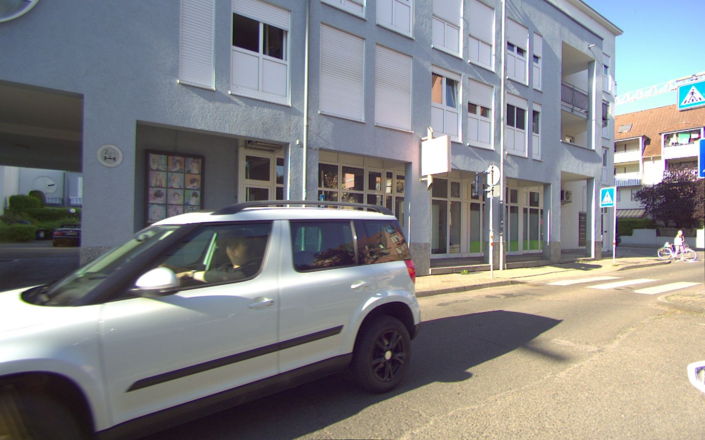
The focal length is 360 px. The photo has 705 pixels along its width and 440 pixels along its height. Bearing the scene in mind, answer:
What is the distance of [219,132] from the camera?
25.7ft

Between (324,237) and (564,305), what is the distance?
20.5ft

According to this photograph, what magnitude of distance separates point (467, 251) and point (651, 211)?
32129 millimetres

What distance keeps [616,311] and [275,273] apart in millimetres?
6484

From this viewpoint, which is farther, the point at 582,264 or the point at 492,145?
the point at 582,264

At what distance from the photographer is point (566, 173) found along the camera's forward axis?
56.8ft

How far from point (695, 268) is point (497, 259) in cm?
808

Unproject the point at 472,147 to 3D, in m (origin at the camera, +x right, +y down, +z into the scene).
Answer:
(4.11, -2.53, 12.64)

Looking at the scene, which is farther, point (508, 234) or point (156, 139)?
point (508, 234)

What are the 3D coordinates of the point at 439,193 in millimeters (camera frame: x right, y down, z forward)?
(3614, -1212, 15537)

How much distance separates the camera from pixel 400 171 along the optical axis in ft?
42.0

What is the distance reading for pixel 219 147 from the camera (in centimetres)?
945

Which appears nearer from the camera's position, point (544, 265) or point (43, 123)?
point (43, 123)

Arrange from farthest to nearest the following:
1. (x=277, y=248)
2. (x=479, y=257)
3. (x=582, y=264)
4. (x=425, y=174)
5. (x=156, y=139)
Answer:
1. (x=582, y=264)
2. (x=479, y=257)
3. (x=425, y=174)
4. (x=156, y=139)
5. (x=277, y=248)

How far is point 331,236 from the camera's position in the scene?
318cm

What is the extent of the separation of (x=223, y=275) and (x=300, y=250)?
28.5 inches

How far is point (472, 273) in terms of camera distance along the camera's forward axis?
1196 centimetres

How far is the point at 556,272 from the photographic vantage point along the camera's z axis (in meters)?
13.1

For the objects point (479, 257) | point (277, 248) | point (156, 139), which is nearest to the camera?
point (277, 248)

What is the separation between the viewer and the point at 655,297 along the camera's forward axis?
7344 mm

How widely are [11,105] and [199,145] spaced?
3.77 meters

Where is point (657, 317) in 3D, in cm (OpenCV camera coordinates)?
(509, 153, 610)

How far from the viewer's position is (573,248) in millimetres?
20194
